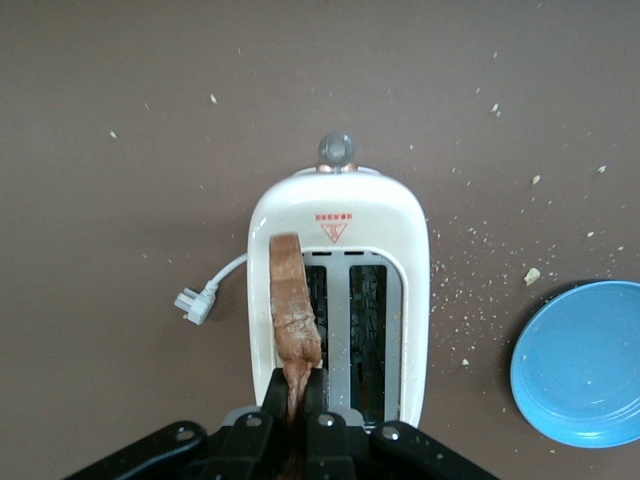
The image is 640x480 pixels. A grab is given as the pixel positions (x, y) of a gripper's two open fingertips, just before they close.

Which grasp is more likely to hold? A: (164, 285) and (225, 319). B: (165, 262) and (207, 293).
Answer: A

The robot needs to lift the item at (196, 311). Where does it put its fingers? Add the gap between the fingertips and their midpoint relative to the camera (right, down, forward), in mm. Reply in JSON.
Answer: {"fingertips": [[179, 278], [223, 305]], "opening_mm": 57, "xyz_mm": [-136, 53, 430]}

